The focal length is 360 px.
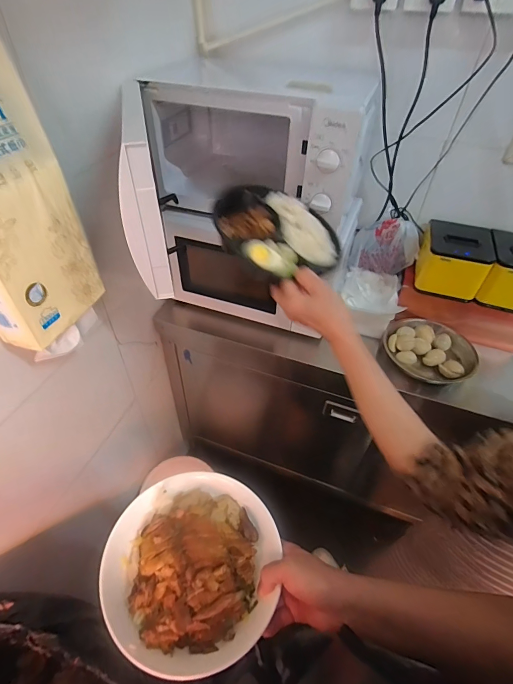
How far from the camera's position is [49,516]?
0.83m

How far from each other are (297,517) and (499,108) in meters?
1.44

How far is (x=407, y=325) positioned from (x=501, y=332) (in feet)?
0.74

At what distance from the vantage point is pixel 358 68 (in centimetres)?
74.4

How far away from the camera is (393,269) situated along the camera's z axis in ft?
3.27

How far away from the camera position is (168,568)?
0.37 metres

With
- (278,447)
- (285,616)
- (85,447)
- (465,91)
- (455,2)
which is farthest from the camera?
(278,447)

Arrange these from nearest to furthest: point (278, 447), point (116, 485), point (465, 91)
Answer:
point (465, 91)
point (116, 485)
point (278, 447)

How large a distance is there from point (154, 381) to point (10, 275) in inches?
27.53

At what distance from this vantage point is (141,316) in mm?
941

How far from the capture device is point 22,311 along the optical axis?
19.29 inches

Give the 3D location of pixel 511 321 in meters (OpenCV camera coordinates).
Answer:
(0.620, -0.049, 0.885)

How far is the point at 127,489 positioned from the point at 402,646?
1.00m

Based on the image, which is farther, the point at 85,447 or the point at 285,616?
the point at 85,447

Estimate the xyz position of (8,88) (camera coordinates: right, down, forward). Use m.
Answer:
(-0.292, -0.298, 0.419)

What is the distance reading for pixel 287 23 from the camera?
758mm

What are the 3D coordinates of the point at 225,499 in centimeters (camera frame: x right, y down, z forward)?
(-4.0, 19.8, 44.4)

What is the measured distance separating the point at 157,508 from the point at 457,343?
2.690 ft

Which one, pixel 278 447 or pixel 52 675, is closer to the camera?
pixel 52 675

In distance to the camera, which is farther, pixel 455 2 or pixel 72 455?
pixel 72 455

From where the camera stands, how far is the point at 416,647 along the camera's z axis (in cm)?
32.2

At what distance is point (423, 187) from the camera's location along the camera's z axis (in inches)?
35.82

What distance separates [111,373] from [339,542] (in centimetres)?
112.3
